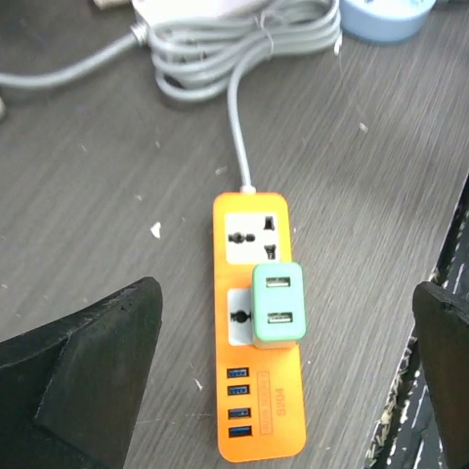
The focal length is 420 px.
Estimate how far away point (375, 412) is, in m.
0.274
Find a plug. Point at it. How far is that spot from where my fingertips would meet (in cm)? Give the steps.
Where the fingertips would meet: at (285, 288), depth ≈ 14.9 cm
Plug: at (279, 322), depth ≈ 20.7 cm
Ahead = object depth - fingertip depth = 20.7 - 14.9 = 5.8 cm
Right of the fingertips ≈ -0.4 cm
Down from the fingertips ≈ 2.4 cm
Total distance = √(ahead² + right² + down²) = √(5.8² + (-0.4)² + 2.4²) = 6.3 cm
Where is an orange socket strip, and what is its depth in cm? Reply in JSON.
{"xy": [260, 396], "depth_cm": 23.6}
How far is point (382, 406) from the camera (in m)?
0.276
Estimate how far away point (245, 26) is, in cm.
32.4
